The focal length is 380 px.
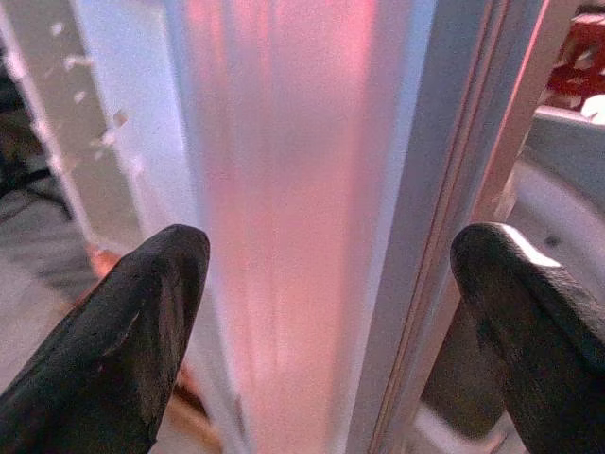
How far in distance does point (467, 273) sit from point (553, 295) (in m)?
0.025

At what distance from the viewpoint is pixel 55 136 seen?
2.443ft

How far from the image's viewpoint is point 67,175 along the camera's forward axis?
784 millimetres

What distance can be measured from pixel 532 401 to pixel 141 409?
0.068 metres

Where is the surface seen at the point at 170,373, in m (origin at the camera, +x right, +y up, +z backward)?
(-0.027, -0.031, -0.080)

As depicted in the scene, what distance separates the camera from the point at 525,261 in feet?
0.255

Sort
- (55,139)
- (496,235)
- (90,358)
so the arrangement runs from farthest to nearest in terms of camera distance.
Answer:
(55,139), (496,235), (90,358)

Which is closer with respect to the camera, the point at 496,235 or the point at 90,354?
the point at 90,354

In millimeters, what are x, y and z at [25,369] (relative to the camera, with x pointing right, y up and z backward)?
(-44, -23, -61)

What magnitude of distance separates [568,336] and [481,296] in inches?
1.00

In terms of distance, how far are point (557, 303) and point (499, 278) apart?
0.015m

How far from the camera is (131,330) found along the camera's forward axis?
60mm

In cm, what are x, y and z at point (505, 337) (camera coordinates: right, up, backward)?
(4.1, -2.3, -7.7)

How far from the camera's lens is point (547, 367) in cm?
6.5

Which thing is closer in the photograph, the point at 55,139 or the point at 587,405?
the point at 587,405

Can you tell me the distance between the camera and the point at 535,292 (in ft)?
0.235

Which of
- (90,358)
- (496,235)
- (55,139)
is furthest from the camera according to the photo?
(55,139)

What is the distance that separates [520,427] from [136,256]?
3.17 inches

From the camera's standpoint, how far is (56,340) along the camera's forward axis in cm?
6.3

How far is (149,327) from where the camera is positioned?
0.212 feet

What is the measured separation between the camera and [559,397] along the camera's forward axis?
0.208 ft
